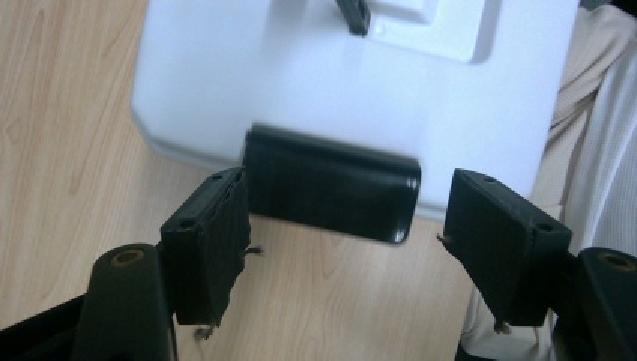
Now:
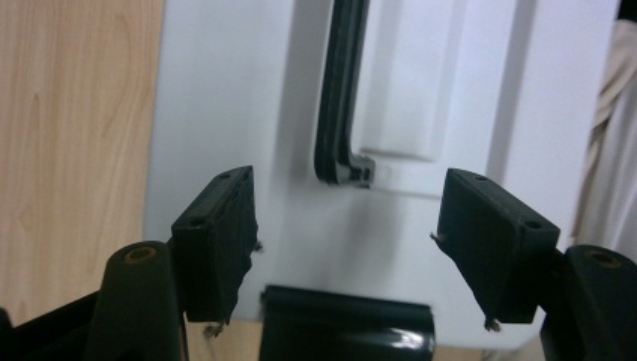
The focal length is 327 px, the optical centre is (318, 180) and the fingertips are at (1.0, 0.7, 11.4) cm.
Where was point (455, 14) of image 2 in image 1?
out of view
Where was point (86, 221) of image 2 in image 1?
[75, 140]
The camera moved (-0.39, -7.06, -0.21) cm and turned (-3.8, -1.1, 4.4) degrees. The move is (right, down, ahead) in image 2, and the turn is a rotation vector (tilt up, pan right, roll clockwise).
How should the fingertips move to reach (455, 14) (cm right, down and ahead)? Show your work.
Same point in image 1: out of view, so can't triangulate
Depth ≈ 12.5 cm
Right of the camera = (x - centre x) * depth / focal length = (455 - 318) * 12.5 / 327 = 5.2 cm
Down from the camera = (y - centre y) * depth / focal length = (14 - 180) * 12.5 / 327 = -6.3 cm
From the fingertips = (right, down, depth) - fingertips = (5.2, -6.3, 12.5) - (1.0, 0.7, 11.4) = (4.2, -7.0, 1.1) cm
Between the fingers? no
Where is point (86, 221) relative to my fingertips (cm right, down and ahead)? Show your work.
Same point in image 1: (75, 140)
Lens distortion: small
Without the rotation = (75, 140) rotated by (3.8, 1.1, -4.4) degrees = (79, 137)
Shift in y = 137 - 221 = -84 px
Pixels from centre = 137 - 180 = -43 px
Depth = (focal length * move down - pixels from centre * move ahead) / shift = (327 * (-7.06) - (-43) * (-0.21)) / (-84) = (-2308.62 - 9.03) / (-84) = -2317.65 / (-84) = 27.6 cm
Right of the camera ≈ -19.8 cm
Down from the camera ≈ 3.5 cm
From the fingertips = (right, down, depth) - fingertips = (-19.8, 3.5, 27.6) - (1.0, 0.7, 11.4) = (-20.8, 2.8, 16.2) cm
Between the fingers? no
